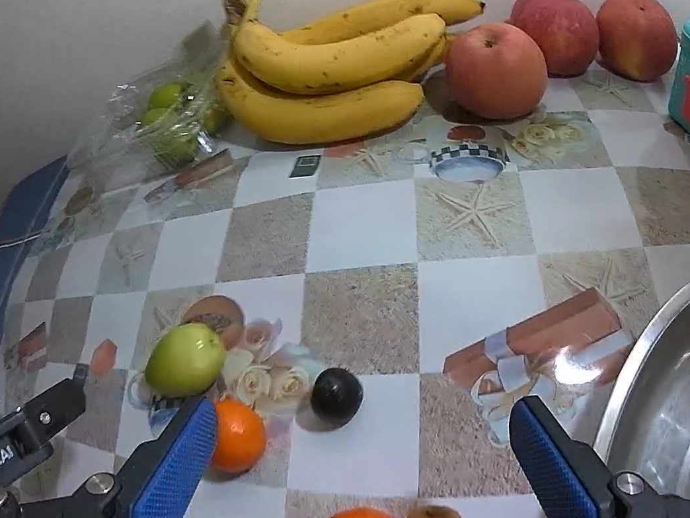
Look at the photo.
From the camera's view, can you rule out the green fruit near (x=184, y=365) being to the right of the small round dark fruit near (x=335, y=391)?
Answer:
yes
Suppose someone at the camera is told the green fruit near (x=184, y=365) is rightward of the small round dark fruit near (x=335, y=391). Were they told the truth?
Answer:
no
